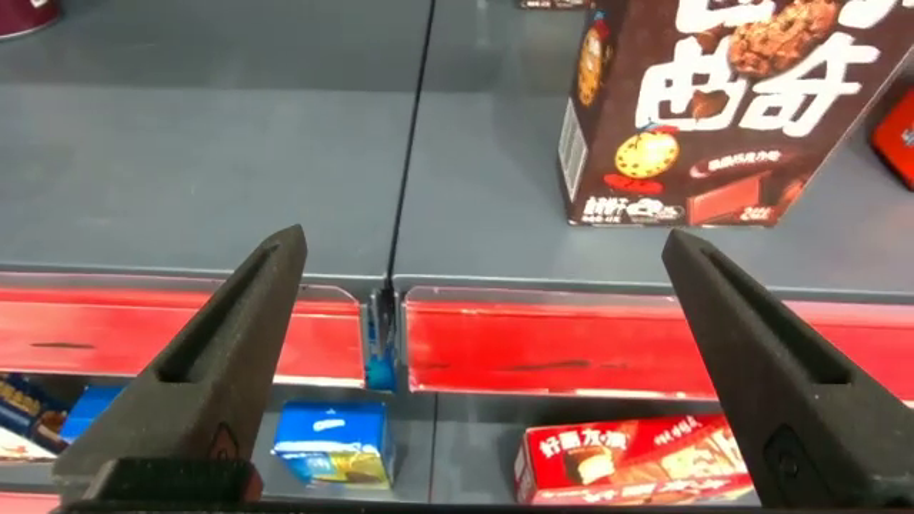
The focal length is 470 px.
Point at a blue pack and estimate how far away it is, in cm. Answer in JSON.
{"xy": [332, 439], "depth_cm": 41.4}
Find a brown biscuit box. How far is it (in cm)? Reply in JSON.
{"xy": [714, 116], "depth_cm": 15.5}
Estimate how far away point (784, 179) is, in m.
0.17
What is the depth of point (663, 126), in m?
0.16
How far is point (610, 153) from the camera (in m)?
0.17
